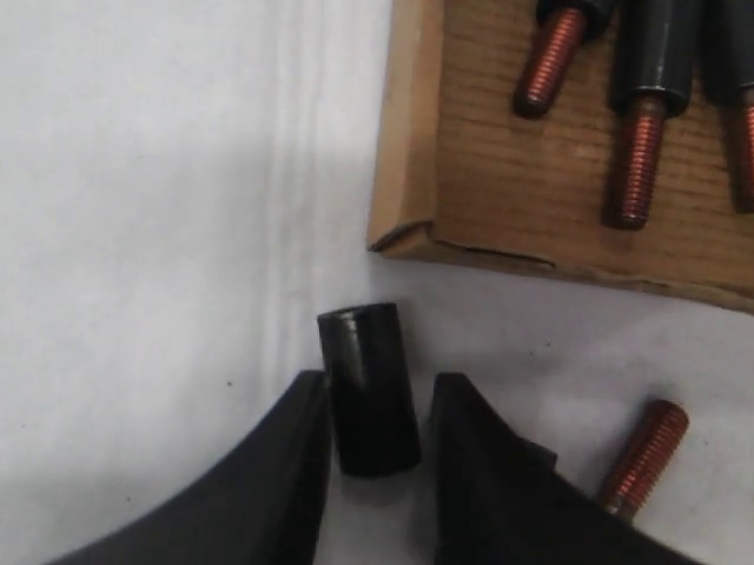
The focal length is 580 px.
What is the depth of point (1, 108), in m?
0.123
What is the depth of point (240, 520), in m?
0.066
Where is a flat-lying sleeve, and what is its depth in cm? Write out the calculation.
Location: (366, 352)
Edges: (354, 306), (384, 475)
Apparent size = sqrt((384 - 354)**2 + (475 - 306)**2) = 172 px
True size ~ 3.4 cm
Distance = focal length * true size / apparent size = 580 * 3.4 / 172 = 11.5 cm
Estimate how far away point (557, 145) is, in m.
0.146
